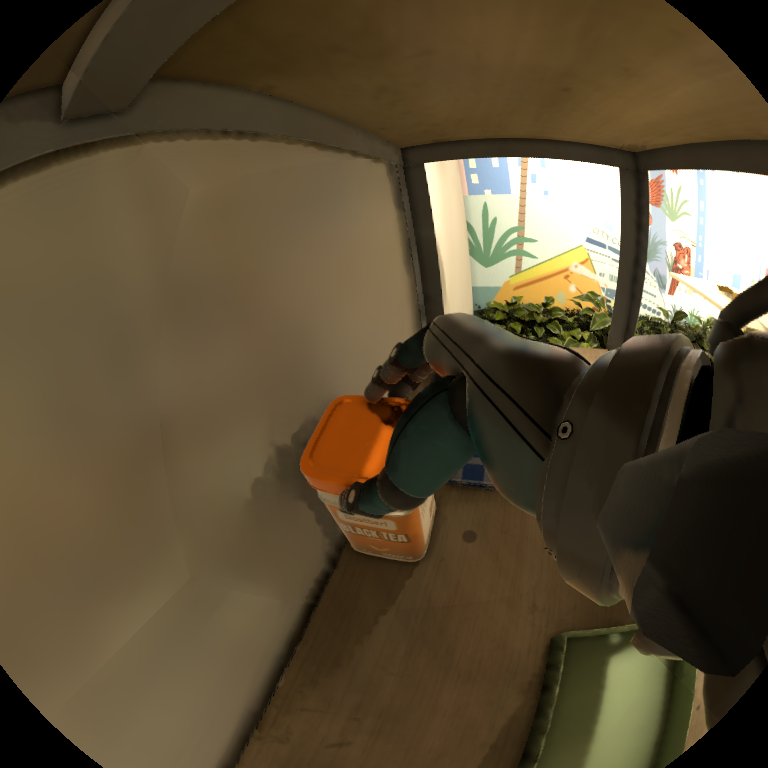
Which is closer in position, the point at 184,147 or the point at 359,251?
the point at 184,147

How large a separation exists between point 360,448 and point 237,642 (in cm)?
17.5

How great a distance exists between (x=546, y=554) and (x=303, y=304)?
297 mm

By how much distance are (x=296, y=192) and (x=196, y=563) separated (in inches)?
10.06

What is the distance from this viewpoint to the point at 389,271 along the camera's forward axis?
0.371 m

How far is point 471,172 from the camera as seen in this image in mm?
1541

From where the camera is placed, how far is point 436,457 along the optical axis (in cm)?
9.1

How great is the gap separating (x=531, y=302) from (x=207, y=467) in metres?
2.084

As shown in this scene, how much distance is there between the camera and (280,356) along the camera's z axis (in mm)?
184

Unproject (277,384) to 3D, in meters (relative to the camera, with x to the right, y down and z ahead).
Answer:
(-0.071, 0.000, 0.183)

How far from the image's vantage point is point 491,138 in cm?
29.9

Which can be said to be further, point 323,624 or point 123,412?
point 323,624

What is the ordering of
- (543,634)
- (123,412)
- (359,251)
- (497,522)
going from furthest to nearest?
(359,251)
(497,522)
(543,634)
(123,412)

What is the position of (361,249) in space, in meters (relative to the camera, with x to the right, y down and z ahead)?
(-0.024, -0.146, 0.288)

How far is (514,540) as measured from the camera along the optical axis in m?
0.218

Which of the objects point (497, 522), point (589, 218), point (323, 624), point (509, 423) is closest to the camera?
point (509, 423)

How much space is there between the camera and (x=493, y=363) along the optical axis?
0.076 m

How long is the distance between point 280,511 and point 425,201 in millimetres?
468

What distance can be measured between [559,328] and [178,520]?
2.112 m

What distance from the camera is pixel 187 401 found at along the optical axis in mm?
118

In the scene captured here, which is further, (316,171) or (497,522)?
(497,522)

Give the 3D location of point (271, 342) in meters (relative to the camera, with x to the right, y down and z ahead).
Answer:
(-0.073, -0.027, 0.175)

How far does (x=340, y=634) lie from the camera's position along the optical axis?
0.567 ft
